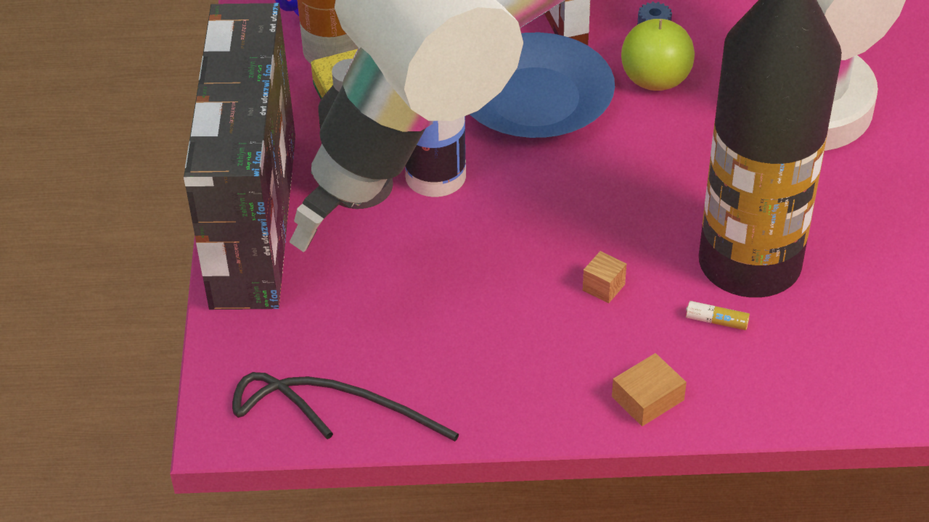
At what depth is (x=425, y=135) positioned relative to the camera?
147.2cm

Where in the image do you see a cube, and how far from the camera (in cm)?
(604, 277), 142.2 cm

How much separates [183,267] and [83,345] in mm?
203

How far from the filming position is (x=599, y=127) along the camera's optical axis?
158.4 centimetres

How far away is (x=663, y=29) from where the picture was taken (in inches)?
62.22

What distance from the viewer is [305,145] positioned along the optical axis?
5.164 feet

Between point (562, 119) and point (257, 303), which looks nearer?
point (257, 303)

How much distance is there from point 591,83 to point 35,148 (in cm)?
149.1

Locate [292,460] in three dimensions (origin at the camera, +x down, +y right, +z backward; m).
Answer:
(0.154, -0.133, -1.332)

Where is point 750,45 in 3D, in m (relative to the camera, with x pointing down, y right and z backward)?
(-0.159, 0.211, -1.271)

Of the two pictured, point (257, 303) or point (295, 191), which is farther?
point (295, 191)

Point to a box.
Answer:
(242, 156)

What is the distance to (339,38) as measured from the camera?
1.618 m

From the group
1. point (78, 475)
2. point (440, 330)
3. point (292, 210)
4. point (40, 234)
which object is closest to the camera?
point (440, 330)

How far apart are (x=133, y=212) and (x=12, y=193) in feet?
0.676

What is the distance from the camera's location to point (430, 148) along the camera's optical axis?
148.3 cm

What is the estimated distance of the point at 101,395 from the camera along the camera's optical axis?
249.1 cm

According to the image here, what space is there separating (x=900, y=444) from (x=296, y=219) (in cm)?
49.6

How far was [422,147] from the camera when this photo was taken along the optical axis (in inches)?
58.42
